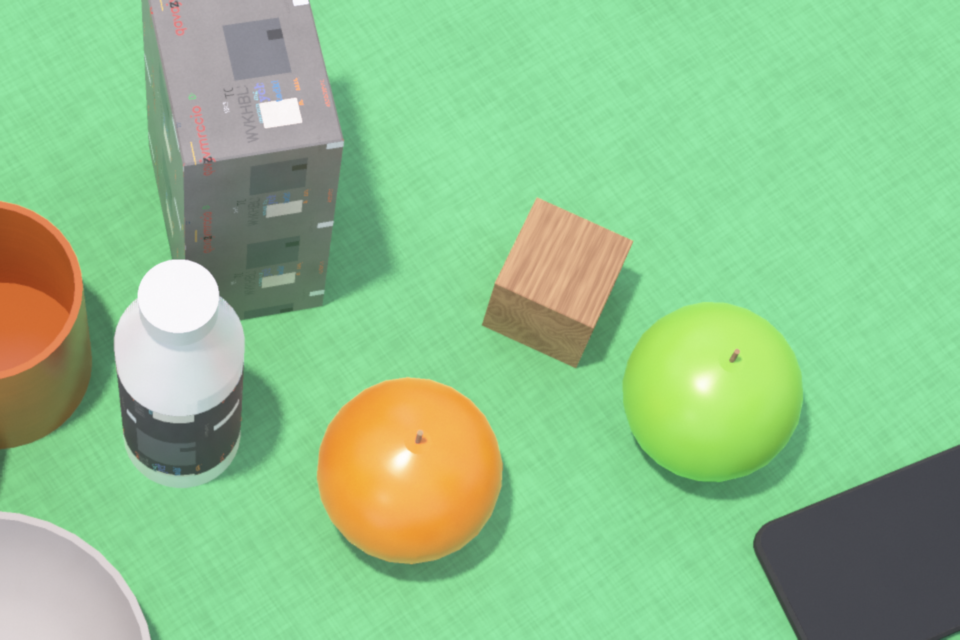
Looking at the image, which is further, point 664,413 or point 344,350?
point 344,350

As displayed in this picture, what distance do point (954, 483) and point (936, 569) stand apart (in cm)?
4.3

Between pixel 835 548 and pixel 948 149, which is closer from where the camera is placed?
pixel 835 548

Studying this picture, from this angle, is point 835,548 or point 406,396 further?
point 835,548

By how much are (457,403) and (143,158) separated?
20.9cm

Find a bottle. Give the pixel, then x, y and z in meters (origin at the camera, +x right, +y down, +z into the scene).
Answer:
(180,376), at (-0.116, 0.022, 0.794)

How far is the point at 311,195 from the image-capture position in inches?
32.74

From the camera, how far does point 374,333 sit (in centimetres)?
93.8

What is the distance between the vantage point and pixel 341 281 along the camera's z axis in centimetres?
94.6

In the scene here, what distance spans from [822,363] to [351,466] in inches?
9.65

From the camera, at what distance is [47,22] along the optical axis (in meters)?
0.981

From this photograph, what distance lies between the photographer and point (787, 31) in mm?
1031

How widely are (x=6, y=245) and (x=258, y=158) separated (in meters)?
0.155

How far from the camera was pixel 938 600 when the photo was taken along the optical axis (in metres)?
0.911

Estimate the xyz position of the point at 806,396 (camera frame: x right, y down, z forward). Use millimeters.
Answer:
(151, 35, 952)

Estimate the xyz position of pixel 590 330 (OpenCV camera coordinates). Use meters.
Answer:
(0.049, 0.005, 0.903)

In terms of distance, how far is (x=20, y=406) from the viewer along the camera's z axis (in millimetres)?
856

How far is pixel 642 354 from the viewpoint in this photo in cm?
89.2
